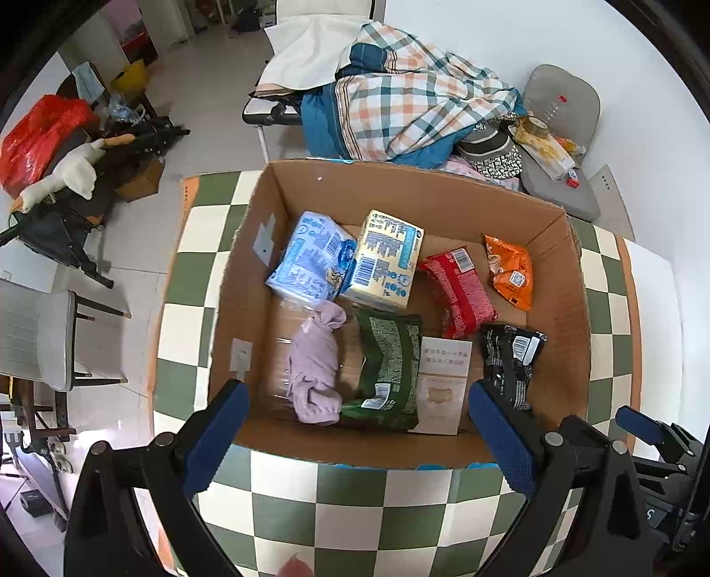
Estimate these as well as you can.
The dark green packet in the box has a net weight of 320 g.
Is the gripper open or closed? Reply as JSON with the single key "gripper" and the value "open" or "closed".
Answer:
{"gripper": "open"}
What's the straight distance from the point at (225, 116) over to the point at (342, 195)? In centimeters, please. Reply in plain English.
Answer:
Straight line: 179.0 centimetres.
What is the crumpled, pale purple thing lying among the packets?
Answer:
A piece of cloth
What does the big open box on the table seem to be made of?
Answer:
Brown cardboard
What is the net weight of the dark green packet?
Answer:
The dark green packet has a net weight of 320 g.
